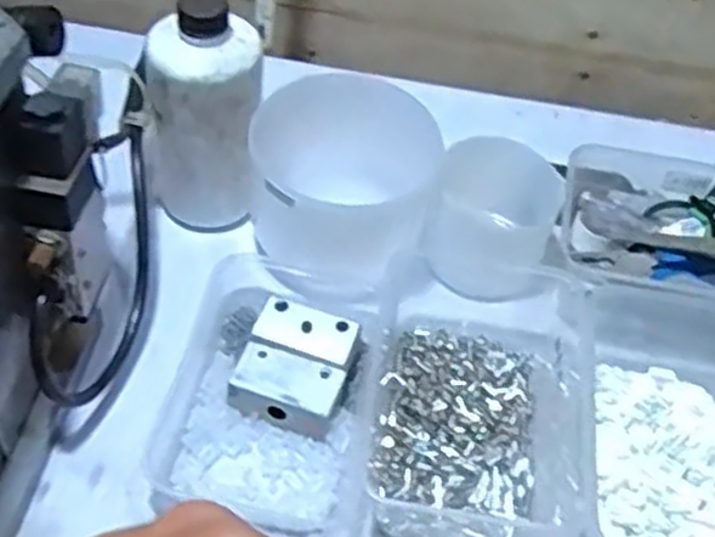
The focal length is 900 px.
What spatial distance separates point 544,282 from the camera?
24.25 inches

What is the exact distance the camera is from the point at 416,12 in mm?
869

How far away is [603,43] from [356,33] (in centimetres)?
24.1

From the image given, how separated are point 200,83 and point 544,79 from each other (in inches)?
18.22

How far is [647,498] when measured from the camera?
1.657 ft

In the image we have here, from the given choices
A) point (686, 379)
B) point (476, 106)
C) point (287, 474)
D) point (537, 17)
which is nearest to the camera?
point (287, 474)

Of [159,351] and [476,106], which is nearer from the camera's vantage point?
[159,351]

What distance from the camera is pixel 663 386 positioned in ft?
1.835

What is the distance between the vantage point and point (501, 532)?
1.645 feet

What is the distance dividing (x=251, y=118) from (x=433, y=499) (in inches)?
10.07

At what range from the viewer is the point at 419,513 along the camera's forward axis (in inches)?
19.74

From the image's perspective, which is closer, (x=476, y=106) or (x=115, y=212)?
(x=115, y=212)

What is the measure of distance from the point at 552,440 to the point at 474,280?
4.74 inches

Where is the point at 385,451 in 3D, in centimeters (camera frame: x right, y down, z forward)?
(1.6, 10.6, 52.0)

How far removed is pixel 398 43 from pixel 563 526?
1.803 feet

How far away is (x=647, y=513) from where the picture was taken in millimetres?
498

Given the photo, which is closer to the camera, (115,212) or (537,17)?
(115,212)

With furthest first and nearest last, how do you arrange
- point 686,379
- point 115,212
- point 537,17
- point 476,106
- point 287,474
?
point 537,17
point 476,106
point 115,212
point 686,379
point 287,474

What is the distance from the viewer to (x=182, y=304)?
59.6cm

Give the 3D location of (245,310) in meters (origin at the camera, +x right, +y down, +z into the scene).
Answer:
(-0.073, 0.027, 0.583)

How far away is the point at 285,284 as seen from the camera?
1.945ft

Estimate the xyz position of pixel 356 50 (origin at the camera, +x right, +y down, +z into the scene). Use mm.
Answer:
(-1, -221, 910)
